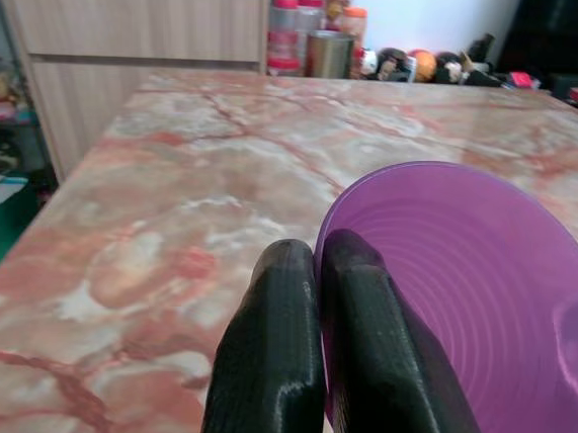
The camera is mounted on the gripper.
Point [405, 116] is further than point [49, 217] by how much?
0.325 m
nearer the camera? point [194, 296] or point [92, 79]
Point [194, 296]
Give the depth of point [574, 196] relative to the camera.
0.498 m
